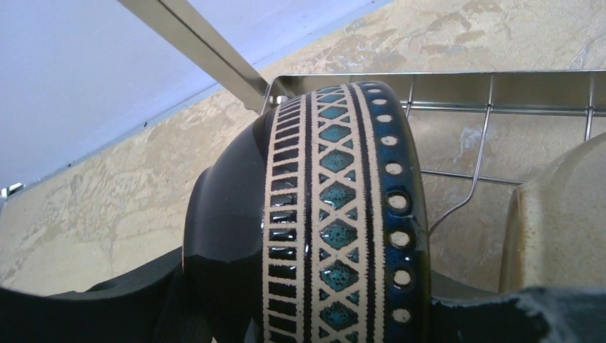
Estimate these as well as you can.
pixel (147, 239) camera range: 28 centimetres.
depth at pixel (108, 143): 37 centimetres.
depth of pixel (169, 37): 12 centimetres.
